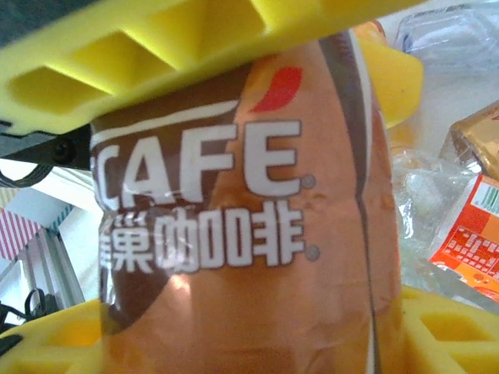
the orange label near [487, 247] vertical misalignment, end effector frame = 3.1 centimetres down
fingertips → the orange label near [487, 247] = 12.8 centimetres
